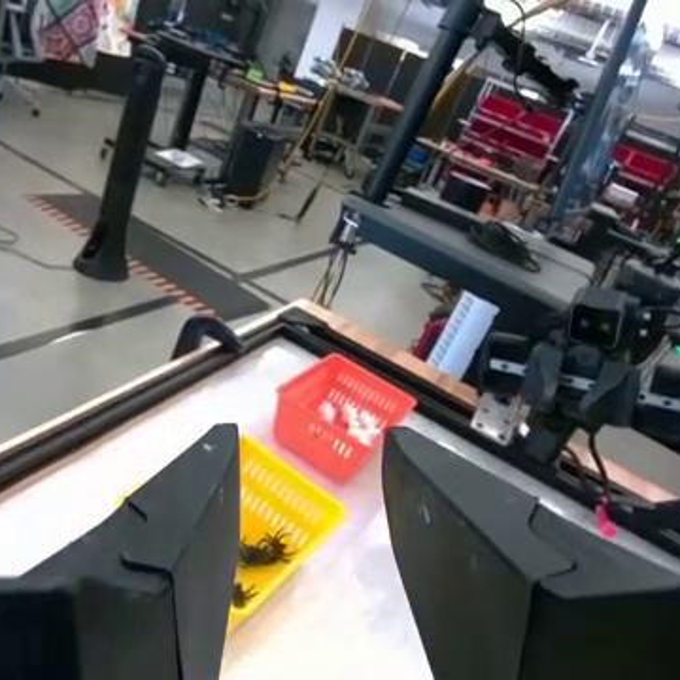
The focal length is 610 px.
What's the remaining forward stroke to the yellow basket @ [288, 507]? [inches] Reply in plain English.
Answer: Measured along the approach axis, the fingertips are short of the yellow basket by 12.8 inches.
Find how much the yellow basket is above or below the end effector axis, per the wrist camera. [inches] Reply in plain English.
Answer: Seen from the wrist camera, the yellow basket sits off the gripper axis vertically, at 9.3 inches down.
